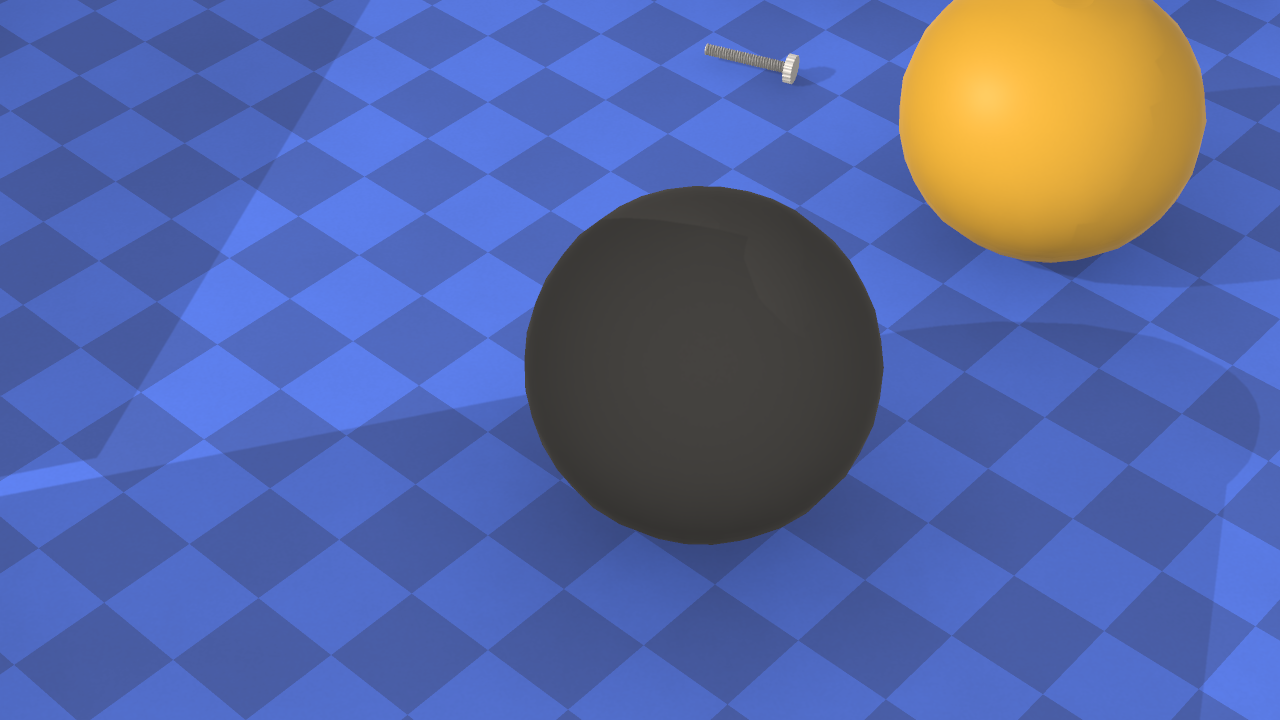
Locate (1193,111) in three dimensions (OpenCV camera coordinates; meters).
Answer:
(0.115, -0.052, 0.443)

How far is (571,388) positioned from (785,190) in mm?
133

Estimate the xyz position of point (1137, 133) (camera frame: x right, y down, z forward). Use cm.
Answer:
(10.1, -4.6, 43.4)

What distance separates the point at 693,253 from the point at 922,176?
0.338ft

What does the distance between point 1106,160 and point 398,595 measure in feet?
0.550

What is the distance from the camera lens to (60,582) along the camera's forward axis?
1.310 ft

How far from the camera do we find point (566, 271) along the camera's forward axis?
38.3 cm

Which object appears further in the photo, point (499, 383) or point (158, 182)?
point (158, 182)

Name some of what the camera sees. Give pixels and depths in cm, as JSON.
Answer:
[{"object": "bolt", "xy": [758, 61], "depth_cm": 52.1}]

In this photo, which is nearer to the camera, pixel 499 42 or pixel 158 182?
pixel 158 182

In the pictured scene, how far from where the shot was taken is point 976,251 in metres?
0.475

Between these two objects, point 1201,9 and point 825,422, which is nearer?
point 825,422

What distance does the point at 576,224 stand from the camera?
480mm

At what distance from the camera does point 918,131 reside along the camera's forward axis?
0.451m

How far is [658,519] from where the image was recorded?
1.248 ft

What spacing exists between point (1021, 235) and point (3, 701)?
223 millimetres

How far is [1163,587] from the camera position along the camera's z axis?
1.320ft

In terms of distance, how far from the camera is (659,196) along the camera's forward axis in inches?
15.22
